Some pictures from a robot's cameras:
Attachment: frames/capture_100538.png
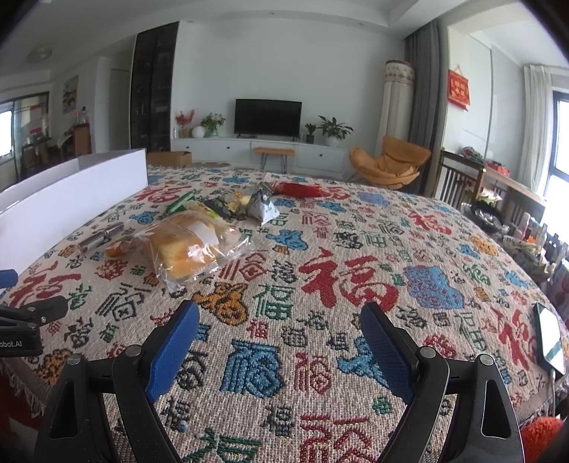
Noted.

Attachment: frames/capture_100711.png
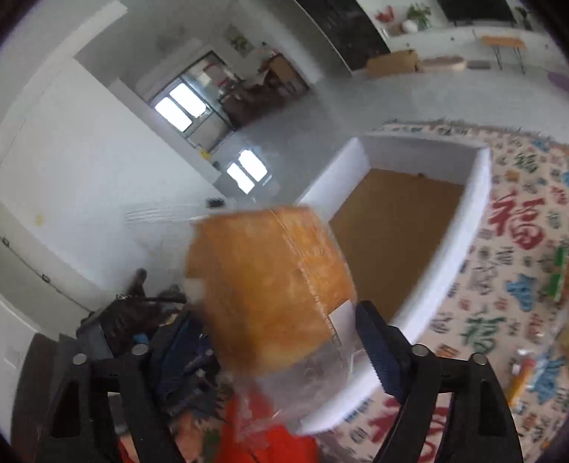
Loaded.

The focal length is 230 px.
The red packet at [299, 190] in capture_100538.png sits 0.485 metres from the camera.
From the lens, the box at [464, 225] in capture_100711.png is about 0.213 metres away.
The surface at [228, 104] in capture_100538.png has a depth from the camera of 2.653 metres.
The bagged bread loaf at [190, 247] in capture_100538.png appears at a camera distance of 0.212 metres.
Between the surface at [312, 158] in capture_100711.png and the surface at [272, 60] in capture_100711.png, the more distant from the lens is the surface at [272, 60] in capture_100711.png.
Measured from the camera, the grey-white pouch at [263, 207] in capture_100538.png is 0.360 metres away.
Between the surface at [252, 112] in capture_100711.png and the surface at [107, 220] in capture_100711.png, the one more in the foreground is the surface at [107, 220] in capture_100711.png.
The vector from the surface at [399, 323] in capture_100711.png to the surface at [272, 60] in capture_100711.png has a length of 4.207 metres.
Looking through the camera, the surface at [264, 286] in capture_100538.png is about 0.233 metres away.
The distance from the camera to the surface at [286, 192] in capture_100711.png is 1.889 metres.
